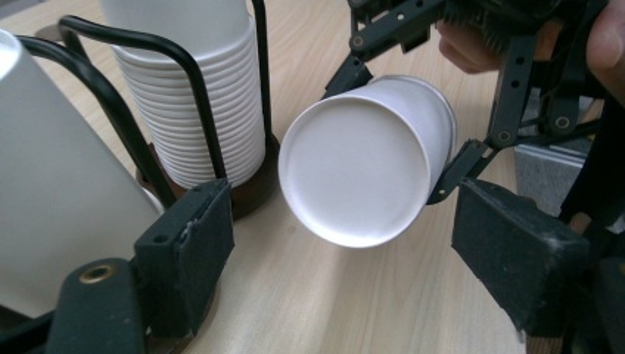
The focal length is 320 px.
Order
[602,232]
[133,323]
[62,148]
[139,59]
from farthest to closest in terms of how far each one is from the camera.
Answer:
[602,232] → [139,59] → [62,148] → [133,323]

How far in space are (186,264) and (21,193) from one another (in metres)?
0.062

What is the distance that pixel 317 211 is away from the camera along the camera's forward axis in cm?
12.2

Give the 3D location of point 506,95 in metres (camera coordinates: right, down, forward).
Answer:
(0.085, -0.036, 0.140)

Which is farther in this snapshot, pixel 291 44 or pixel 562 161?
pixel 562 161

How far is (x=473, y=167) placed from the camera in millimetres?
147

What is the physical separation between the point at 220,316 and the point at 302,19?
0.375m

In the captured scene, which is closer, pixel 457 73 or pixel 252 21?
pixel 252 21

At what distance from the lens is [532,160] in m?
1.038

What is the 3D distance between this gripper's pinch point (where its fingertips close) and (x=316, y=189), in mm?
11

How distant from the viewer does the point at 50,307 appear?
0.338 ft

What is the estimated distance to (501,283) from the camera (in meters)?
0.075

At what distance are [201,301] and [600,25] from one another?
0.553ft

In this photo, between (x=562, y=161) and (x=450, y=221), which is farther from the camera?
(x=562, y=161)

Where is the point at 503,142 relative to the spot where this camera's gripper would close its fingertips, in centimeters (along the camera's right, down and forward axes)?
(7.6, -2.3, 3.0)

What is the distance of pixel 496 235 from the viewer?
3.00 inches

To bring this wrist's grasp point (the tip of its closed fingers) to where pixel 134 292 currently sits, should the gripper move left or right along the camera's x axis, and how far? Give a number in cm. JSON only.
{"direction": "left", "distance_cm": 4.2}

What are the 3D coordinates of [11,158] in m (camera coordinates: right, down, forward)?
(-0.082, -0.005, 0.086)

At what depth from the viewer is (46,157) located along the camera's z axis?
3.72 inches

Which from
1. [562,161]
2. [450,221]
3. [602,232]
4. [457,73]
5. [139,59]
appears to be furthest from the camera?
[562,161]

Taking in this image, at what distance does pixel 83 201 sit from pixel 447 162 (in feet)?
0.499

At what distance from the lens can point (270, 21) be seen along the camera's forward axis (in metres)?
0.413

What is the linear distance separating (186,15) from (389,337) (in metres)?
0.191

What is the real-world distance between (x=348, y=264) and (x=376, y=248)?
0.074 ft

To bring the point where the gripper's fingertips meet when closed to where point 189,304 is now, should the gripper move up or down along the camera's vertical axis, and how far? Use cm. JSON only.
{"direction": "down", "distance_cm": 2.0}

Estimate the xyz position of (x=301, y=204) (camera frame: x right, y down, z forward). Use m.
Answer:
(-0.004, 0.010, 0.123)

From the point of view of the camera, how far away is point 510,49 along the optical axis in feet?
0.452
